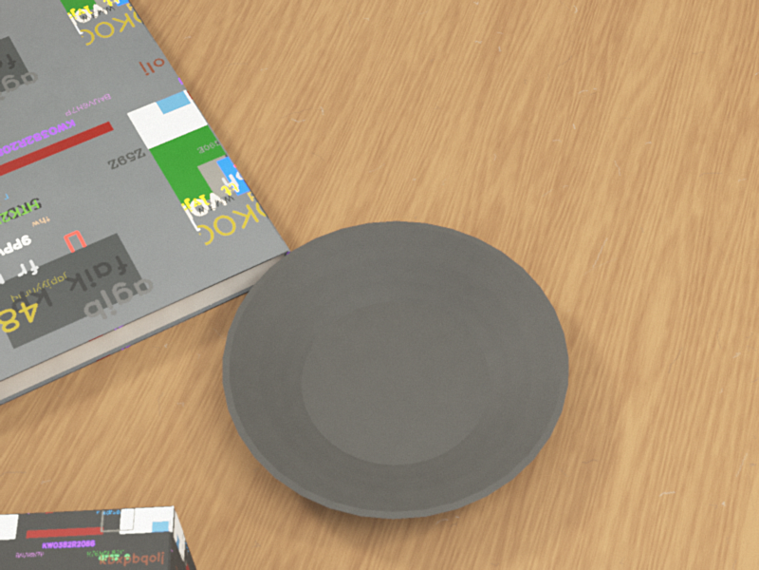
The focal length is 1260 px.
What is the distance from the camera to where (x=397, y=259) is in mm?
576

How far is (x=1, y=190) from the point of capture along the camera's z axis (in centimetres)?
60.0

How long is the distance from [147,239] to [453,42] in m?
0.206

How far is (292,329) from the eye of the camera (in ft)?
1.841

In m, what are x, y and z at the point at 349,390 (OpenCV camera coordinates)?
(-0.013, 0.046, 0.549)

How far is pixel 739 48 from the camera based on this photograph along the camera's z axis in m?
0.667

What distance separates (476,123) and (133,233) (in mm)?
183

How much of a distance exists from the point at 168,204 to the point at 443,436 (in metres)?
0.173

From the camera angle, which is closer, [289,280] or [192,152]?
[289,280]

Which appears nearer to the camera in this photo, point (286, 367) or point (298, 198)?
point (286, 367)

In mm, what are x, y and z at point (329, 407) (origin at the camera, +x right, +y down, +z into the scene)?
(-22, 53, 544)

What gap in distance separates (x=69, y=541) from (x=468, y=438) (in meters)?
0.177

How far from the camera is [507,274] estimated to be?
0.563m

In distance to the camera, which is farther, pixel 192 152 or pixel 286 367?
pixel 192 152

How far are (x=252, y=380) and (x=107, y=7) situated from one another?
0.247 m

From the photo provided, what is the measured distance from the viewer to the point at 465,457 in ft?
1.719

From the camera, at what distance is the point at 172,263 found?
0.573 metres

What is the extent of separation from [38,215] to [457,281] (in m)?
0.199

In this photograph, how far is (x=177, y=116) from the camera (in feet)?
2.049

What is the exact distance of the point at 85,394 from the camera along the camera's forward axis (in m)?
0.555

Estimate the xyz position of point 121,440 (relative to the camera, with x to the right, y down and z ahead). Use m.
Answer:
(-0.111, 0.067, 0.542)
